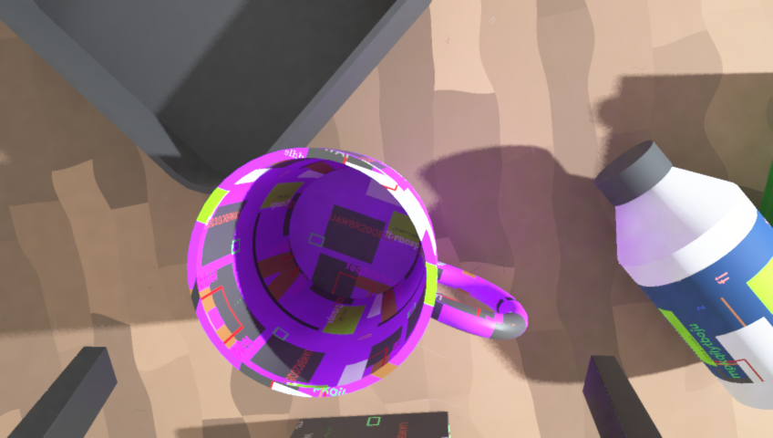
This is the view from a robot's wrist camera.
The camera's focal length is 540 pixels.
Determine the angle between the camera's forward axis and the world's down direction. 9 deg.
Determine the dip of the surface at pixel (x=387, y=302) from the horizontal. 83 deg.
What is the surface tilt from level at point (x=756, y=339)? 22 deg.
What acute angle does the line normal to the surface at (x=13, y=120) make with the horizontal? 90 deg.
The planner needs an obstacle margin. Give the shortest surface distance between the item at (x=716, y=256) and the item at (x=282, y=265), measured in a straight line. 2.0 inches.
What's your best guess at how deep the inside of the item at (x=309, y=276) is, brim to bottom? 3.7 inches.
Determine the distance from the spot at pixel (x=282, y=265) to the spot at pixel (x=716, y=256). 7.6 inches.
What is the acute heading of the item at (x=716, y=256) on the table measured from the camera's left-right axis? 49 deg.
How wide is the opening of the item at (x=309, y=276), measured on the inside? 3.2 inches.
